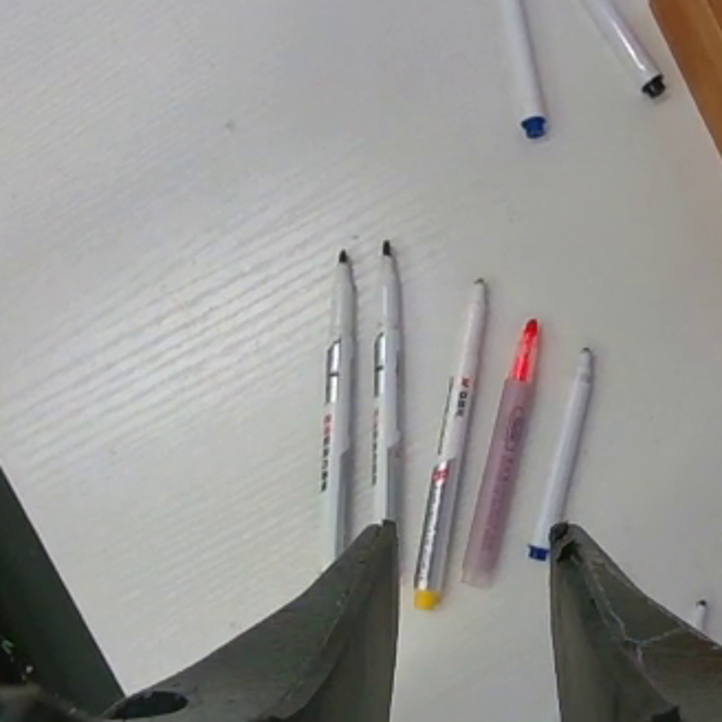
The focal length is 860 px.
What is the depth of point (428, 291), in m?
0.341
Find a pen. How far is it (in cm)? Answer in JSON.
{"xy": [443, 491], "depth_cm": 33.1}
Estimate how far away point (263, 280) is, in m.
0.344
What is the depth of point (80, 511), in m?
0.343
